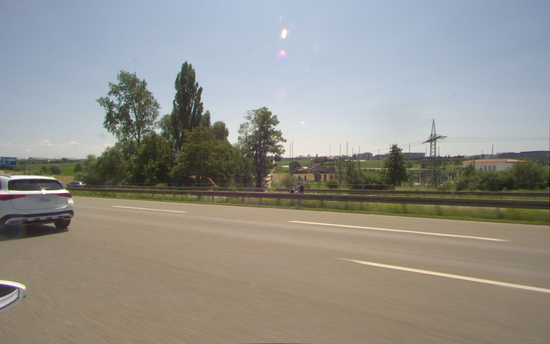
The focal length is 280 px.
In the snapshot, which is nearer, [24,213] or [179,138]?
[24,213]

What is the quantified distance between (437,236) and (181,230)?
736 centimetres

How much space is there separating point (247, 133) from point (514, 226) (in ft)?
169

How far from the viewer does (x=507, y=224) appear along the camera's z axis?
10050 millimetres

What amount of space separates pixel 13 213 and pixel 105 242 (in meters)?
2.16

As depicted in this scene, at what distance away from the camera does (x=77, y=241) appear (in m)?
7.03

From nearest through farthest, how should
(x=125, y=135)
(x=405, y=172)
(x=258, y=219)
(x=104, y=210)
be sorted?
(x=258, y=219) < (x=104, y=210) < (x=125, y=135) < (x=405, y=172)

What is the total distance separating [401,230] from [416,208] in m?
4.88

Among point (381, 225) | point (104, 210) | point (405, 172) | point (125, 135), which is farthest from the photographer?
point (405, 172)

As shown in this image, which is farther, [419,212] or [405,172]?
[405,172]

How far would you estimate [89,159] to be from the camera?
69.7 m

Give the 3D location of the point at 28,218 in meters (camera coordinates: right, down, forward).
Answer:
(-5.73, 0.92, 6.52)

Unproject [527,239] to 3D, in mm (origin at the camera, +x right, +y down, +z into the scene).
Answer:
(6668, 1589, 7445)

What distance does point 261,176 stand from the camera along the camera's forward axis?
54924mm

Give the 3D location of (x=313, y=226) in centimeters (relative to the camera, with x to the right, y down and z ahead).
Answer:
(128, 159, 937)

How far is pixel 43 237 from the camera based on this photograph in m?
7.58

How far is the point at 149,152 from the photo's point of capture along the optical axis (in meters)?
59.1

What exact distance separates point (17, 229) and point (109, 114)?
69.0 metres

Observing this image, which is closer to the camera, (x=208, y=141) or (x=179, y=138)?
(x=208, y=141)

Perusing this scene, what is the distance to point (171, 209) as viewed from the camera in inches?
603

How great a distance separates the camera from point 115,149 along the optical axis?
71341 mm

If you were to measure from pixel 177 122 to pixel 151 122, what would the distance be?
23.4 ft

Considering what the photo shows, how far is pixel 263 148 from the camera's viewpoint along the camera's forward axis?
55613 mm
